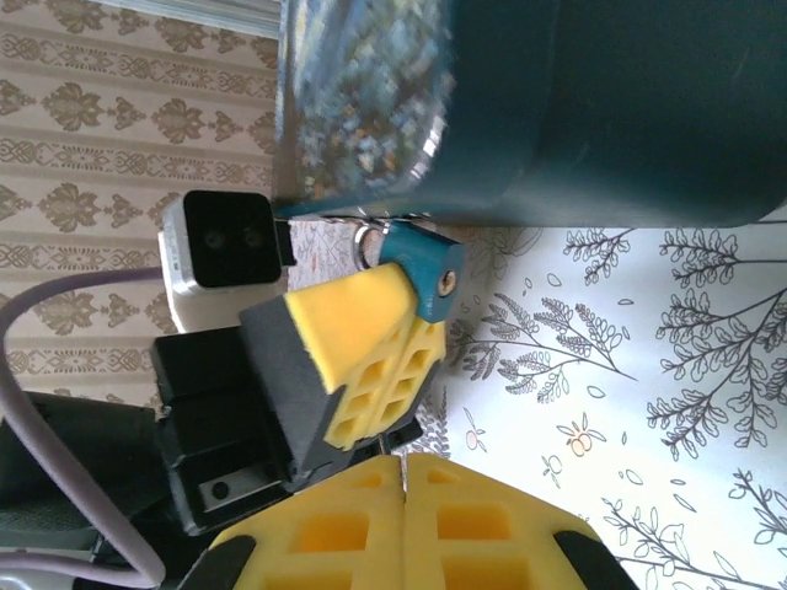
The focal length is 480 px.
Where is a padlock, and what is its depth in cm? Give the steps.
Pixel: (419, 261)
Endpoints: (379, 257), (458, 287)
Span in the image = √((458 - 379)² + (287 - 257)²) = 85 px
True span ≈ 2.6 cm
Distance = focal length · true span / span in the image = 480 · 2.6 / 85 = 14.7 cm
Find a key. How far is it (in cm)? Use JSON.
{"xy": [386, 440], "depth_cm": 18.8}
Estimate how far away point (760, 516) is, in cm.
9.3
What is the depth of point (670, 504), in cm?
11.1
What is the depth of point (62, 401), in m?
0.209
